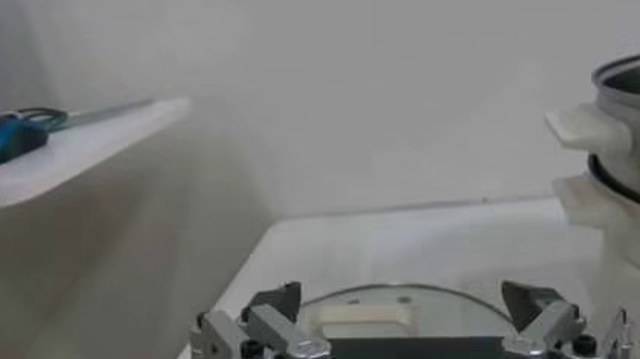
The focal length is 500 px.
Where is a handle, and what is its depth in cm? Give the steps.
Location: (587, 131)
Edge pixels: (550, 128), (628, 128)
Size in pixels = 628 − 550 = 78 px
Actual size ≈ 5.5 cm
Distance = focal length × actual size / size in pixels = 500 × 5.5 / 78 = 35.3 cm
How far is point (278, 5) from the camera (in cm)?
68.4
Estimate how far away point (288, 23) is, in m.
0.691
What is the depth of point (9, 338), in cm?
93.5
